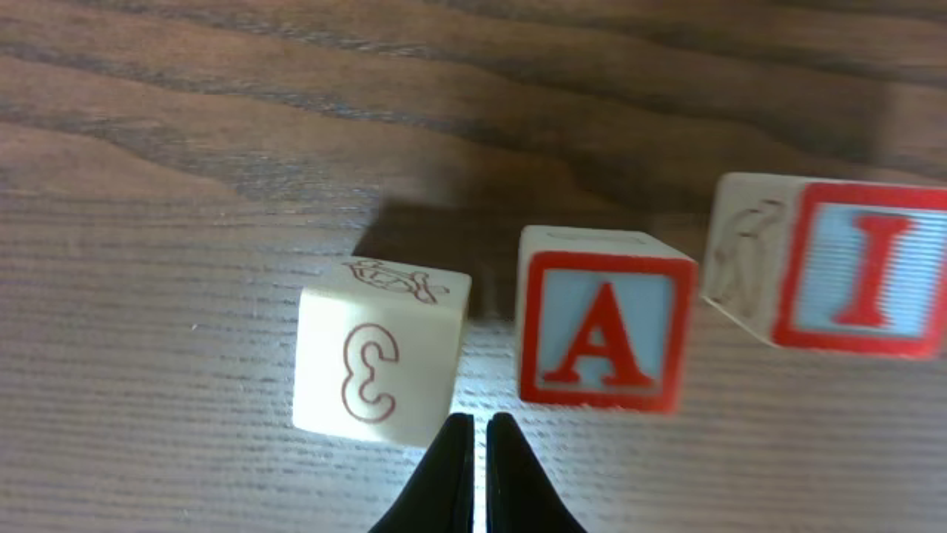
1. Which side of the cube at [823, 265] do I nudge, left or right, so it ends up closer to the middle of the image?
right
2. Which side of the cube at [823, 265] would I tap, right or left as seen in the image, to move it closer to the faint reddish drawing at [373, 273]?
right
